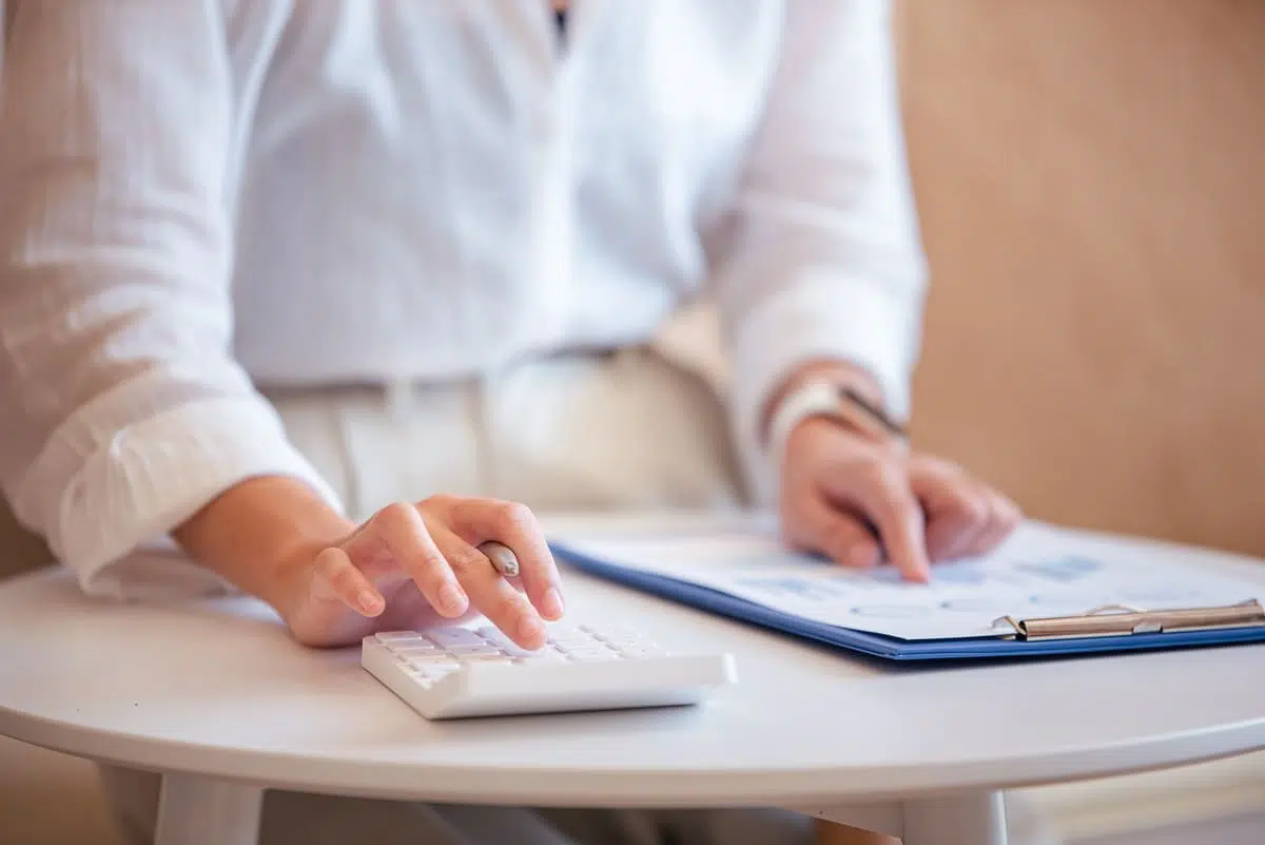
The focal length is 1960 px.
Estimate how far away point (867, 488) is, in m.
1.082
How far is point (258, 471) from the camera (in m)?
0.940
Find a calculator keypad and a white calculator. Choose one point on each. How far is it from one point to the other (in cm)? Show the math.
Calculator keypad: pixel (504, 650), depth ≈ 79.4 cm
White calculator: pixel (538, 673), depth ≈ 73.1 cm
Offset across the image ≈ 1.7 cm
Depth offset = 79.4 - 73.1 = 6.3 cm
Distance = sqrt(offset across the image^2 + depth offset^2) = sqrt(1.7^2 + 6.3^2) = 6.5 cm
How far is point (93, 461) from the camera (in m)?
0.955
